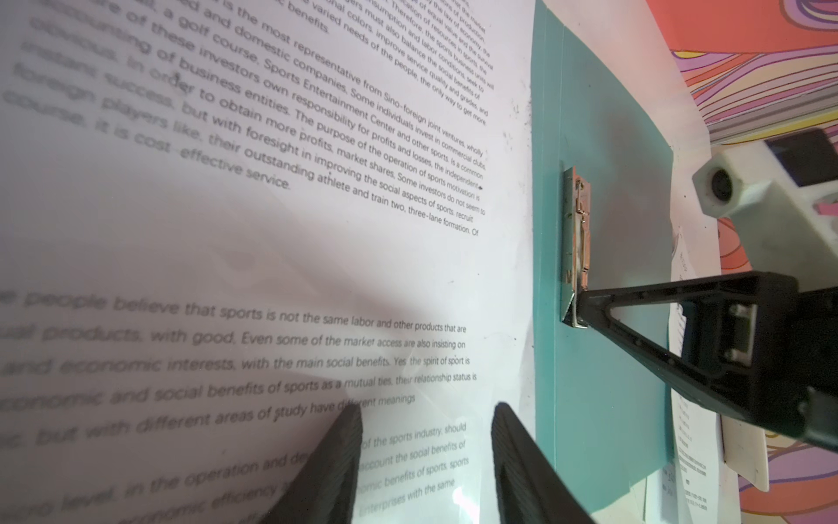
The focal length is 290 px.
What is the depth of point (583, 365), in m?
0.19
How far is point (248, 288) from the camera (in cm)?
8.3
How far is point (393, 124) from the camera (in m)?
0.12
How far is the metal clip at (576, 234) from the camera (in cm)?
18.1
